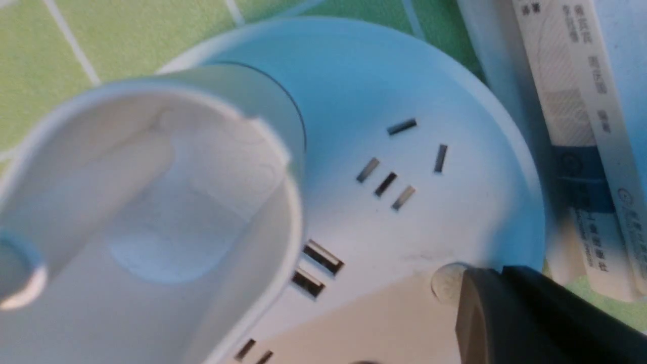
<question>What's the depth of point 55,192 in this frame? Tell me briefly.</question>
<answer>About 6.4 cm from the camera.</answer>
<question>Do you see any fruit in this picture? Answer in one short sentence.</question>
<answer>No, there is no fruit in view.</answer>
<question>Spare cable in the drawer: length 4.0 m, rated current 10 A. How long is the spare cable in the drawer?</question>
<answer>4.0 m</answer>
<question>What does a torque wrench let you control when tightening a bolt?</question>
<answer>The torque applied to it</answer>
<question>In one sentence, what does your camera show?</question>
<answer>A hollow white cylinder and a pale rounded piece with small dark slots lie on a green surface with light lines, beside pale objects with printed writing and a dark gripper part at the lower right.</answer>
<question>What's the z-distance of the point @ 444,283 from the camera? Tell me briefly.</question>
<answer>13.1 cm from the camera.</answer>
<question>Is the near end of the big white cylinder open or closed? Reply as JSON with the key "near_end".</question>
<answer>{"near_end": "open"}</answer>
